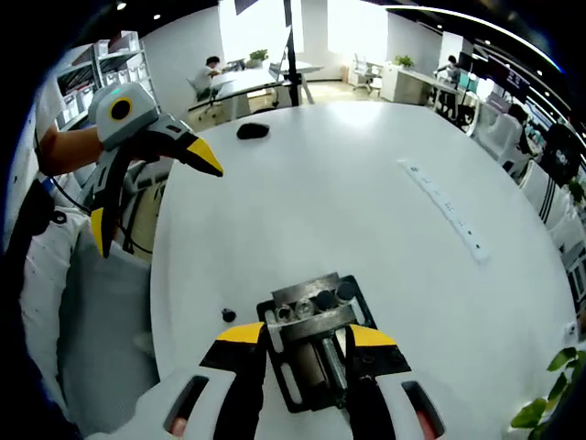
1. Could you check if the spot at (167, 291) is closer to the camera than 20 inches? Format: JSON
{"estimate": true}
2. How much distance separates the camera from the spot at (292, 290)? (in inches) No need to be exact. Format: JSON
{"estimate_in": 8}
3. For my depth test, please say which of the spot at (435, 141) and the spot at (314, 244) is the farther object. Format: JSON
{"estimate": "spot at (435, 141)"}
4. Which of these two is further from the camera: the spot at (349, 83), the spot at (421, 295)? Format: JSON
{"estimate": "spot at (349, 83)"}
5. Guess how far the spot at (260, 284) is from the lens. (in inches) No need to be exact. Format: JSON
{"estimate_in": 10}
